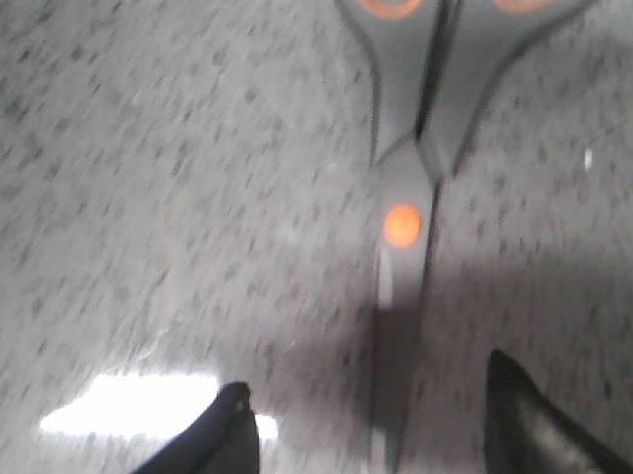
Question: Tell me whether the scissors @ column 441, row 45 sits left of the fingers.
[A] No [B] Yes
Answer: [A]

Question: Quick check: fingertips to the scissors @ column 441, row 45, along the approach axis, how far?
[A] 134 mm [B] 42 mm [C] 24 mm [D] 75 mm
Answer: [D]

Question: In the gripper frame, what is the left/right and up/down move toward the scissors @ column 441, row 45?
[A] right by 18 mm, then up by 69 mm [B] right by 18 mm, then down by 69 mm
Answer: [A]

